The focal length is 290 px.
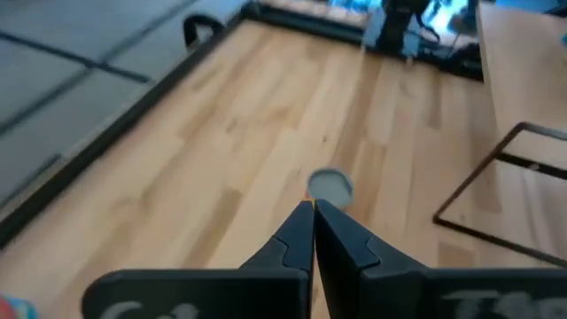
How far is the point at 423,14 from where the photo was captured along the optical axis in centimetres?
66.1

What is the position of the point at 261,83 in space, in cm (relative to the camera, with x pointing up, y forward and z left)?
(15.6, 56.7, 4.9)

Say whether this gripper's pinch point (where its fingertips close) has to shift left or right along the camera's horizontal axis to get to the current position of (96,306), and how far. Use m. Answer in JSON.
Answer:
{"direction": "left", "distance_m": 0.035}

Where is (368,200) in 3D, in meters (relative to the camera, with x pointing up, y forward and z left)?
(-0.055, 0.414, -0.119)

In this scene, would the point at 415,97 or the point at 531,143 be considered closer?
the point at 531,143

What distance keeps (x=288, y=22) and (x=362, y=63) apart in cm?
21.8

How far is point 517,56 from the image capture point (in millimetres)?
404

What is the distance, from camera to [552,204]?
0.43m

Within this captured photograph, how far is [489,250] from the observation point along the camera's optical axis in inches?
14.89

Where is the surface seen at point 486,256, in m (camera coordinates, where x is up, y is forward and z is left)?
(-0.123, 0.371, -0.262)

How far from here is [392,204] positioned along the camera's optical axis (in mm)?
412

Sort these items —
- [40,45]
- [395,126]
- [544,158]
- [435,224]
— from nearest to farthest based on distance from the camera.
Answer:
[544,158], [435,224], [395,126], [40,45]

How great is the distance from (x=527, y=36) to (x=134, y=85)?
1950 millimetres

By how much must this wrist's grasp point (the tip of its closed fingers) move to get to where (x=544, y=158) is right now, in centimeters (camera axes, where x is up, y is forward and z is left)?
(2.4, 17.2, -24.5)

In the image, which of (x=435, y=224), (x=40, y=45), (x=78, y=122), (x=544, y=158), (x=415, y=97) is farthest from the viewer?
(x=40, y=45)

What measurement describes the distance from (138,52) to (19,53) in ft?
2.48

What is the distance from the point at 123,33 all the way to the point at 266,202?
2.44 m

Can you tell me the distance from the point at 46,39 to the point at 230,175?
2516 mm

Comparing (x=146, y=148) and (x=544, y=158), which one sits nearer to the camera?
(x=544, y=158)

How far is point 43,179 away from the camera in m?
0.38

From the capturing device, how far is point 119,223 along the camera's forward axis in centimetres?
36.3

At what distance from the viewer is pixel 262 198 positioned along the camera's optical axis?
1.322ft

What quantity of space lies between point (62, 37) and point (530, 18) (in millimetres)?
2719

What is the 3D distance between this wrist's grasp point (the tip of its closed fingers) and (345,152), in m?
0.37

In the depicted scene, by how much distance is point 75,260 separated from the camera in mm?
331

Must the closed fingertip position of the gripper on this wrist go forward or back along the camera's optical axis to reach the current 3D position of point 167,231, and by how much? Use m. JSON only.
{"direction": "forward", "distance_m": 0.252}

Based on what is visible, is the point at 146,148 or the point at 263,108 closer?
the point at 146,148
